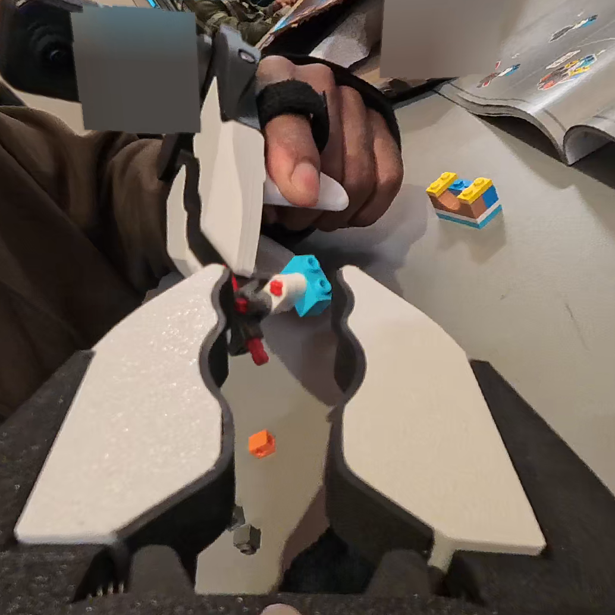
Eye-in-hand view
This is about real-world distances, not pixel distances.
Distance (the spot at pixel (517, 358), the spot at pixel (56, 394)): 165 mm
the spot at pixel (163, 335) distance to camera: 97 mm
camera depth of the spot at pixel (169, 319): 102 mm
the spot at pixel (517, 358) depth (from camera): 190 mm
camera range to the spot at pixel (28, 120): 392 mm
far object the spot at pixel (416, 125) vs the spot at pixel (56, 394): the spot at pixel (416, 125)
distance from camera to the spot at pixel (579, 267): 204 mm
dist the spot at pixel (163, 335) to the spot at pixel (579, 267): 179 mm
